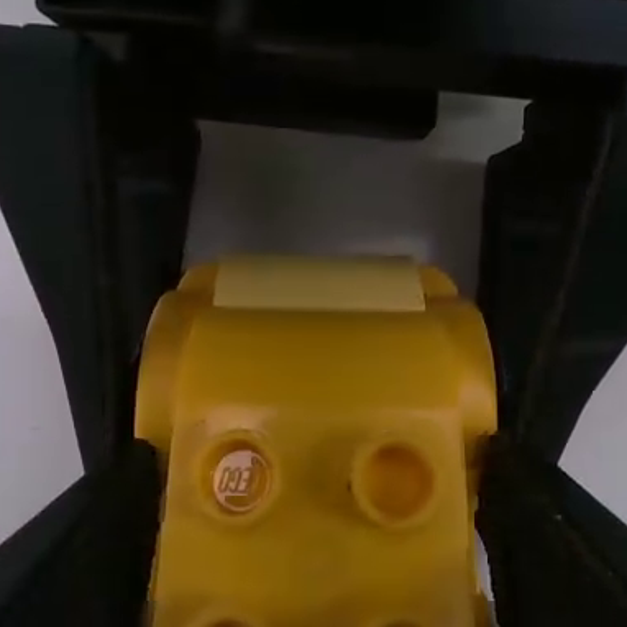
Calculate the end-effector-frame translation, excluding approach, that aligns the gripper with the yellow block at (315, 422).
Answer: Left 0.1 cm and up 1.7 cm
